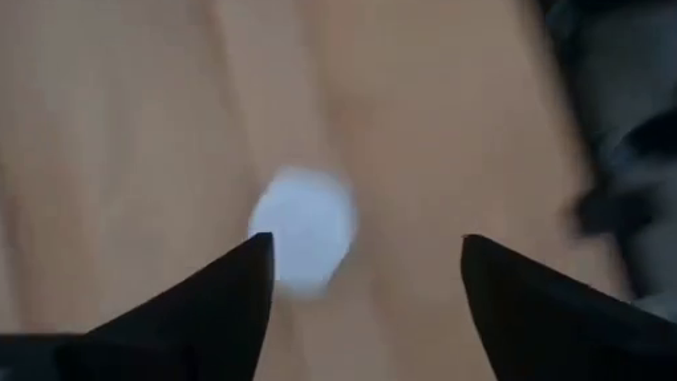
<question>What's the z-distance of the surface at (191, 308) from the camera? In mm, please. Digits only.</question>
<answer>67</answer>
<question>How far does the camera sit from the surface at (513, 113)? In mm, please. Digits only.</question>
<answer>288</answer>
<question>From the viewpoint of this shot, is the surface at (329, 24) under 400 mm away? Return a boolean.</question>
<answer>True</answer>
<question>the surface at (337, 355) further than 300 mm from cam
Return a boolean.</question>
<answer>False</answer>
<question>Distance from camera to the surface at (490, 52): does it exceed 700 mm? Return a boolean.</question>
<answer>False</answer>
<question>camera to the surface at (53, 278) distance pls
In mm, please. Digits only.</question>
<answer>232</answer>
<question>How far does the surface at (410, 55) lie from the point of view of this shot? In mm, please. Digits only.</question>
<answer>285</answer>
